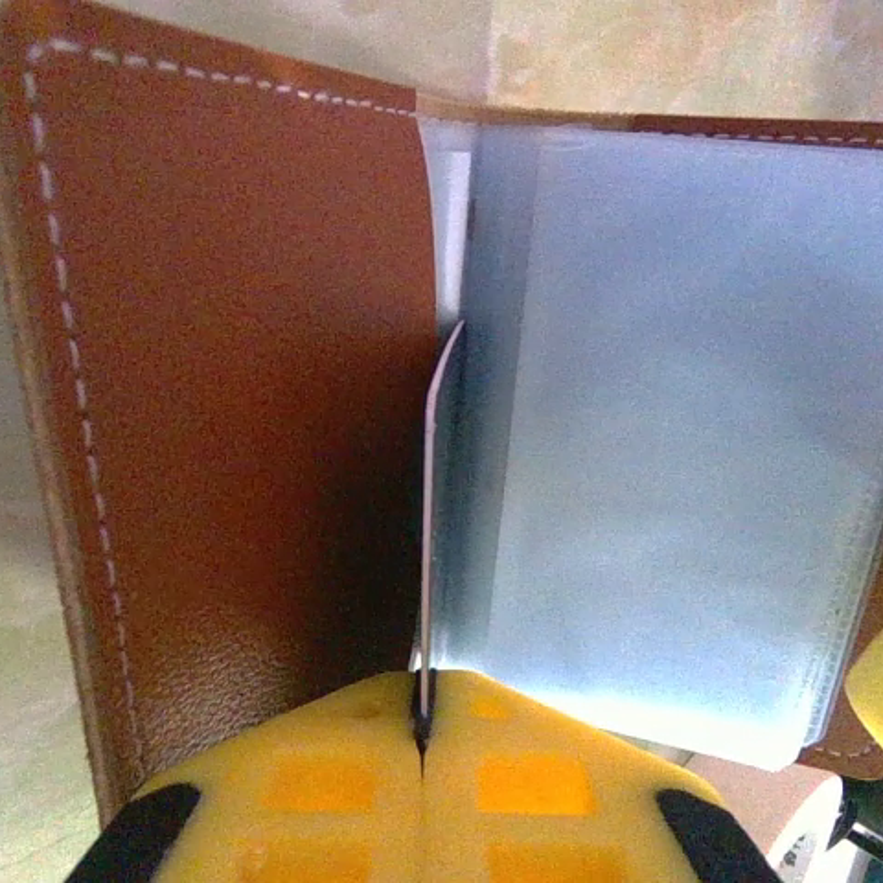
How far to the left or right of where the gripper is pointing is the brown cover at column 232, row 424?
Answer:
Looks like 2.2 centimeters to the left.
